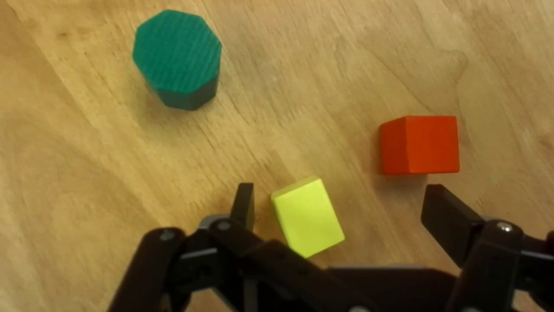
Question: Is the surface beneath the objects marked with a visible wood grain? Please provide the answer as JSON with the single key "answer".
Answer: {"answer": "yes"}

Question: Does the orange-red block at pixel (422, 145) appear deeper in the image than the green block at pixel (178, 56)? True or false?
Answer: true

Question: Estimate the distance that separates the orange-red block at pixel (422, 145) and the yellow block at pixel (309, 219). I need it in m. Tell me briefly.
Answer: From the orange-red block at pixel (422, 145) to the yellow block at pixel (309, 219) it is 0.075m.

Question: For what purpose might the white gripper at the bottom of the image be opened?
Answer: The gripper is black, not white; perhaps to grasp a block.

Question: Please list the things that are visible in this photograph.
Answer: Three coloured blocks, black gripper, wooden surface

